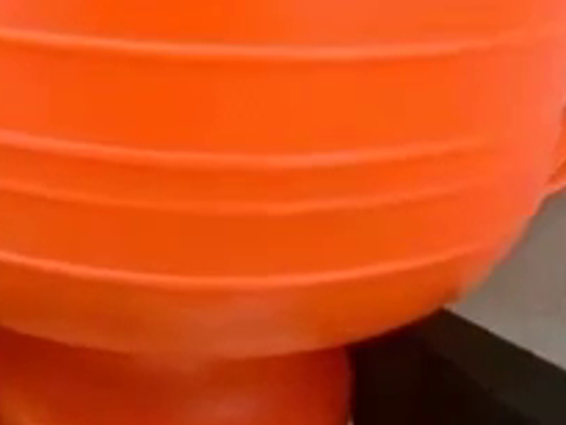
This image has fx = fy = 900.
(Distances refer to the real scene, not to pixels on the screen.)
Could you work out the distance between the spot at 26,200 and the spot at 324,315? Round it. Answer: I get 0.03 m.
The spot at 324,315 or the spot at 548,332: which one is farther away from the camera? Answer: Farther: the spot at 548,332
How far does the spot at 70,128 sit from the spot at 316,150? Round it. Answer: Just about 0.02 m.
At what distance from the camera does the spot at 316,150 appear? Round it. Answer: Somewhere near 0.08 m.
